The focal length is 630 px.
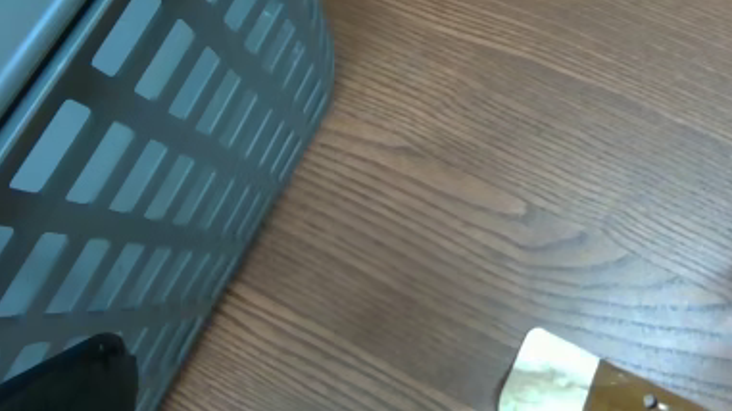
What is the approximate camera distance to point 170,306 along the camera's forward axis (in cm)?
32.2

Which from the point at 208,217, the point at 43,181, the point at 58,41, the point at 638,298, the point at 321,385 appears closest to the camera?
the point at 58,41

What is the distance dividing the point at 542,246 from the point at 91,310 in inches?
9.49

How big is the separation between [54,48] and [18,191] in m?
0.04

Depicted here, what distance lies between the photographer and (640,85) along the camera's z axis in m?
0.38

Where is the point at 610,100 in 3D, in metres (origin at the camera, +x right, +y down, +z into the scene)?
(0.157, -0.067, 0.381)

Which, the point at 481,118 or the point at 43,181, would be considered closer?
the point at 43,181

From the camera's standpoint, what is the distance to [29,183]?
195 mm

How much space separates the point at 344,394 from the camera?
38.4cm

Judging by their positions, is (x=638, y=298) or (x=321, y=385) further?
(x=321, y=385)

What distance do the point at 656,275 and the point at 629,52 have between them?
14.5cm

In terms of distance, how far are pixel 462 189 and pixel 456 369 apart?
4.26 inches

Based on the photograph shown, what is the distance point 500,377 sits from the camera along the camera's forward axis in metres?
0.37

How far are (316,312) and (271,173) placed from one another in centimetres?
9.0

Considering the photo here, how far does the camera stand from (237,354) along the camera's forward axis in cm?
40.0

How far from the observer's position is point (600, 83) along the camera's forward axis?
0.38 metres

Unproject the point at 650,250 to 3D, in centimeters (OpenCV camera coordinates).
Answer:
(17.2, 2.8, 36.1)

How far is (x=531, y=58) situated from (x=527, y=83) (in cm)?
1.8

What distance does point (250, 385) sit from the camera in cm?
39.6

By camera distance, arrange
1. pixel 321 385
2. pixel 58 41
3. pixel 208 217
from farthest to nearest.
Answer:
pixel 321 385
pixel 208 217
pixel 58 41

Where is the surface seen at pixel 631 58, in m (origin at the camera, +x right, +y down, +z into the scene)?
(0.173, -0.096, 0.382)

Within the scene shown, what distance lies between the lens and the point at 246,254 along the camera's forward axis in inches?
16.12

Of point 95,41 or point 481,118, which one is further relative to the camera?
point 481,118
